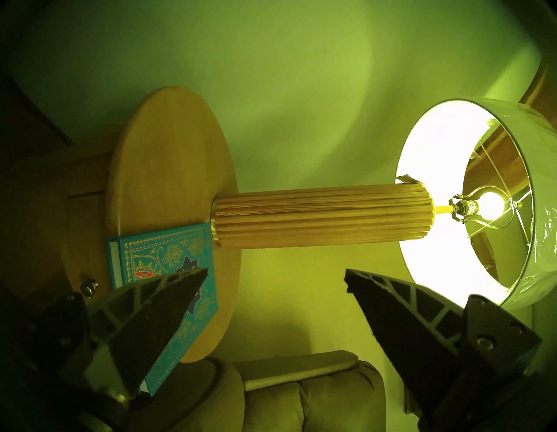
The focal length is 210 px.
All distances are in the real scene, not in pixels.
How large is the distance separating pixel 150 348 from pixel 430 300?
0.102 m

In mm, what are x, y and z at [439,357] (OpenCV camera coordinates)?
(45, 40, 48)

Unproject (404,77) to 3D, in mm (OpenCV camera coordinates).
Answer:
(329, -353, 479)

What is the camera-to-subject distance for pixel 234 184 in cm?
59.4

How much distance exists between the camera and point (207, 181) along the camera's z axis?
0.404 m

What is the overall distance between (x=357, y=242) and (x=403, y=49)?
45.4cm

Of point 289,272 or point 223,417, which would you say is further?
point 289,272

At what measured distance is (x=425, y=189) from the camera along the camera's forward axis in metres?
0.384

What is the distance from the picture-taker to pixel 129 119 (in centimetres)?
20.6

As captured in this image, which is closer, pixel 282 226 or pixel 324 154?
pixel 282 226

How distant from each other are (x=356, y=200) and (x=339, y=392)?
2.003 feet

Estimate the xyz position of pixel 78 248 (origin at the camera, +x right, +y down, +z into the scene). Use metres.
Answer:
(-0.231, 0.039, 0.208)

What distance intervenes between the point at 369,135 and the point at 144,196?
713 millimetres

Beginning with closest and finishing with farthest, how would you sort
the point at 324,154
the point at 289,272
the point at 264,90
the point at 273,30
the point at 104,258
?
the point at 104,258
the point at 273,30
the point at 264,90
the point at 324,154
the point at 289,272

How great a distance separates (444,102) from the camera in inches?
14.02

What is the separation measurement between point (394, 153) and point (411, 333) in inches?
35.10

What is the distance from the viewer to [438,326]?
0.056 m

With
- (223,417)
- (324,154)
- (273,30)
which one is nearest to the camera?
(223,417)

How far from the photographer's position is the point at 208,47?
41.3cm

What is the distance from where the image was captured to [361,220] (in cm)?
37.9

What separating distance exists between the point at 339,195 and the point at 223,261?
0.939 ft

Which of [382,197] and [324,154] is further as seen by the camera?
[324,154]

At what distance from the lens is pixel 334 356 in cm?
73.6
